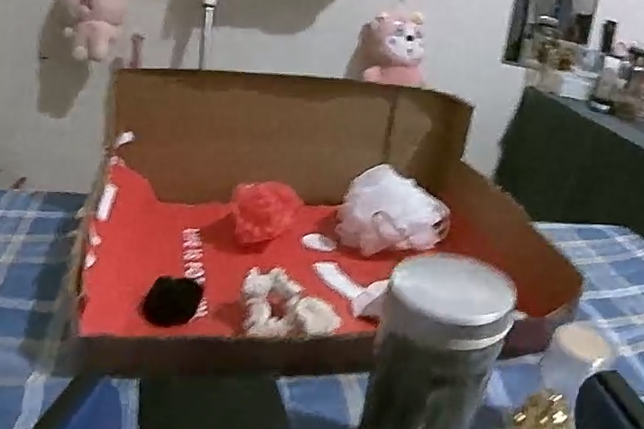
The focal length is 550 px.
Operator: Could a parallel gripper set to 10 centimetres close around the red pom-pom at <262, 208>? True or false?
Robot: True.
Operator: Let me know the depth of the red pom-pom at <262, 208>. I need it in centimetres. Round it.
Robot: 47 centimetres.
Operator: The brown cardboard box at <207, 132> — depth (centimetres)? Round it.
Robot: 53 centimetres.
